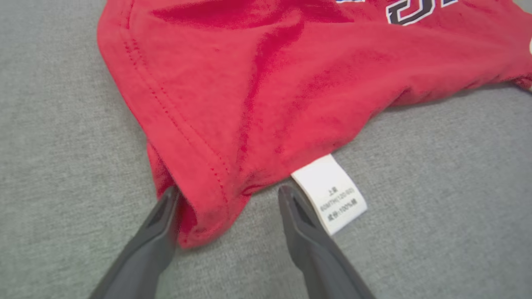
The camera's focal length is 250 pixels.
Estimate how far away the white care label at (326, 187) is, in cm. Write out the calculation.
Real size ≈ 3.2 cm
Edge pixels: (311, 163), (350, 222)
Size in the image = √((350 - 311)² + (222 - 163)²) = 71 px
Distance from the camera = focal length × real size / size in the image = 250 × 3.2 / 71 = 11.3 cm
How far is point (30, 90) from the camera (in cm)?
13.1
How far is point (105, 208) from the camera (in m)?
0.103
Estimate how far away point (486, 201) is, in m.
0.124
